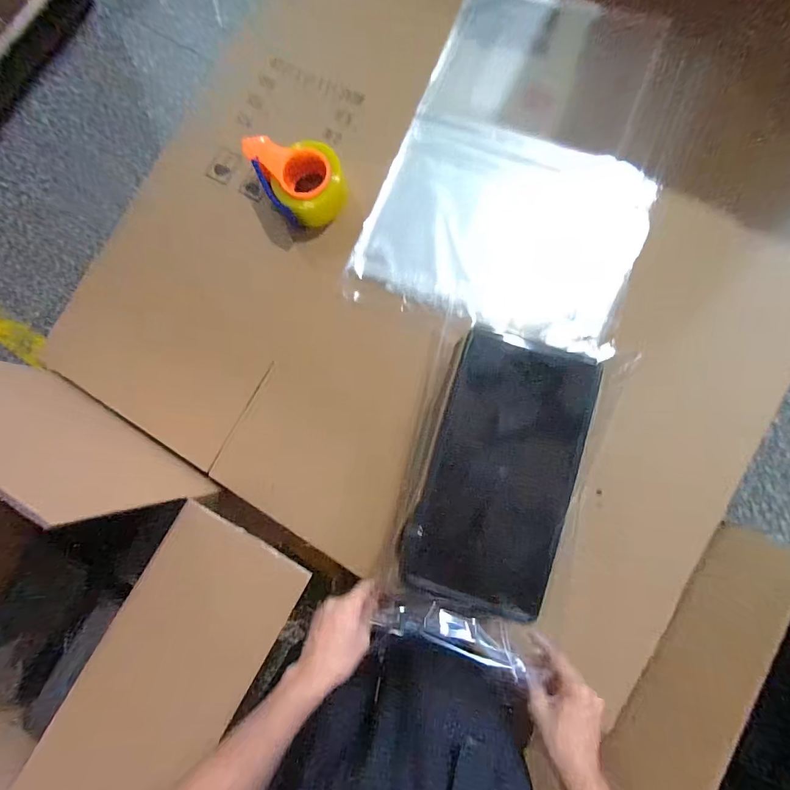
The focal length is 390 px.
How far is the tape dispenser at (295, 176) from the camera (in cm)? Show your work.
Opposite edges: (243, 156), (337, 156)
Real span ~ 14.9 cm
Span in pixels = 337 - 243 = 94 px
Distance = focal length * real span / span in pixels = 390 * 14.9 / 94 = 61.8 cm
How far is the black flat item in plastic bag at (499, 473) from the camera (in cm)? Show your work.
Opposite edges: (544, 346), (471, 611)
Real span ~ 30.9 cm
Span in pixels = sqrt((544 - 471)**2 + (611 - 346)**2) = 275 px
Distance = focal length * real span / span in pixels = 390 * 30.9 / 275 = 43.8 cm
